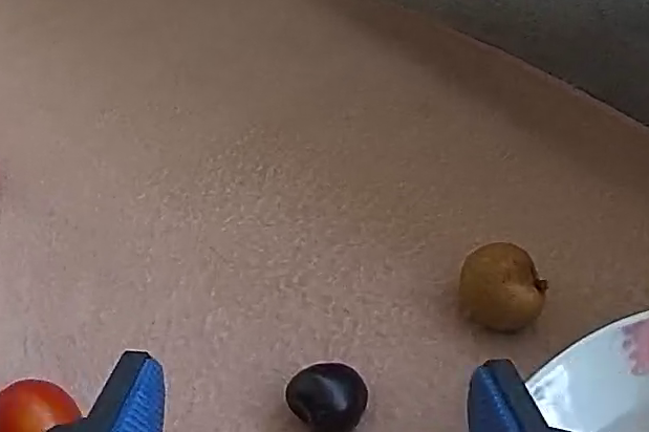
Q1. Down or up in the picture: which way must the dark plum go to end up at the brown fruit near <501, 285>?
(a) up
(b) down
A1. a

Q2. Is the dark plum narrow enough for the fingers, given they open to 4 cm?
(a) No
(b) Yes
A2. b

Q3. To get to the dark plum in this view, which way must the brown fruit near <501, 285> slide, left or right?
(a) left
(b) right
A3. a

